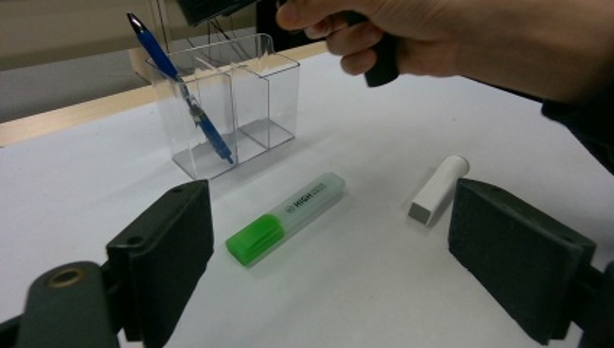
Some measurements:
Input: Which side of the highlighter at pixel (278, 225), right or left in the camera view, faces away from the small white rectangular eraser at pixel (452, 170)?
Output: Left.
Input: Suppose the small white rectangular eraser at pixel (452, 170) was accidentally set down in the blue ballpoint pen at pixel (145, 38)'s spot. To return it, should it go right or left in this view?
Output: Right.
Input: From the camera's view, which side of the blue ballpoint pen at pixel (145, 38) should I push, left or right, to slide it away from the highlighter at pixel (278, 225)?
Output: Right.
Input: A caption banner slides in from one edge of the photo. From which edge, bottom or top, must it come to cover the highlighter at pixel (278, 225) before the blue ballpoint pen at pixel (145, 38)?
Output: Bottom.
